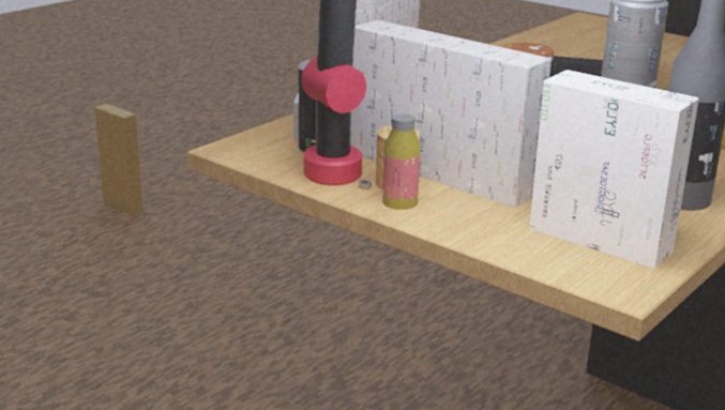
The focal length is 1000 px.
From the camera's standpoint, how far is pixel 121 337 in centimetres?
270.4

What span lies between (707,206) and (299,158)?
22.42 inches

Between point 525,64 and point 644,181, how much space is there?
21.8 cm

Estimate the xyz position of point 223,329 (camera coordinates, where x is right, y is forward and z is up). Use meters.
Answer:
(-0.384, 2.756, -0.343)

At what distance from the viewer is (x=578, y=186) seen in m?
1.201

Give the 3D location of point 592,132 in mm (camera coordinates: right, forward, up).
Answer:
(268, 1166, 85)

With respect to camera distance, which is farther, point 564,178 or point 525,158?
point 525,158

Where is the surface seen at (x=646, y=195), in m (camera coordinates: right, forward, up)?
(0.325, 1.150, 0.011)

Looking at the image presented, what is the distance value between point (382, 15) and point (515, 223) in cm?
45.5

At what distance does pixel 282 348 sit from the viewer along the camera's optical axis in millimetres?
2675

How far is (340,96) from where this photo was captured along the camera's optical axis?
1.327 m

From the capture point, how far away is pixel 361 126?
1458 millimetres

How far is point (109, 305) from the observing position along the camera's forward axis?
2.857m

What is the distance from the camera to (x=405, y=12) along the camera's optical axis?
5.421 feet

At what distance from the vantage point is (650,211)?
115.4 cm

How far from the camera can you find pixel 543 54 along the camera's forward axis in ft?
4.909

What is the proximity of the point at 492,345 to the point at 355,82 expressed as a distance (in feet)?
5.019

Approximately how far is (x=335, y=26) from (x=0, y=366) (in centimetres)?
168.1

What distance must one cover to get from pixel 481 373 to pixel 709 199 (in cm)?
134.3
